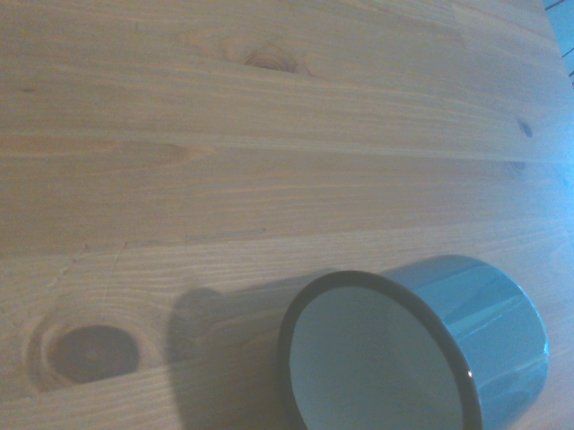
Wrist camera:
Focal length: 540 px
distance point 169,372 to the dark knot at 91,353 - 3 cm
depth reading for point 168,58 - 26 cm
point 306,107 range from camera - 30 cm
